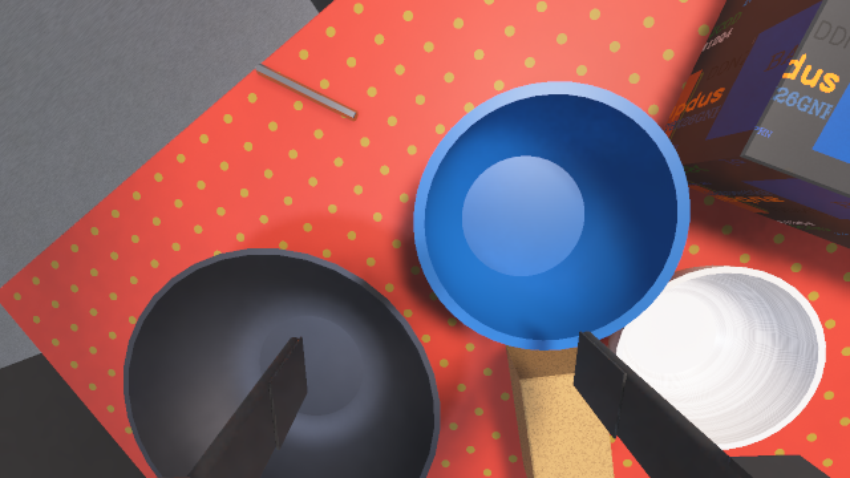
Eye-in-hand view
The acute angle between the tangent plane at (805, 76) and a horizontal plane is 0 degrees.
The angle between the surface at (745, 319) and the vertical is 43 degrees.
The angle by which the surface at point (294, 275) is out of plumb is 47 degrees.
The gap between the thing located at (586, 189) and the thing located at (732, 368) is 0.6 centimeters.
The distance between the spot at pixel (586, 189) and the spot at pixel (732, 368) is 12.8 centimeters.
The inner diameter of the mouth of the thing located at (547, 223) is 10.4 centimeters.
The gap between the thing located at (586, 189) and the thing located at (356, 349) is 1.9 centimeters.
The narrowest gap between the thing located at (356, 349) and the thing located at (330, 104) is 7.9 centimeters.
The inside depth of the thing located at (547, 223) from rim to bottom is 4.1 centimeters.
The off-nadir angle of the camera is 9 degrees.
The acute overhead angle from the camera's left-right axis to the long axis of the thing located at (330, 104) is 26 degrees.
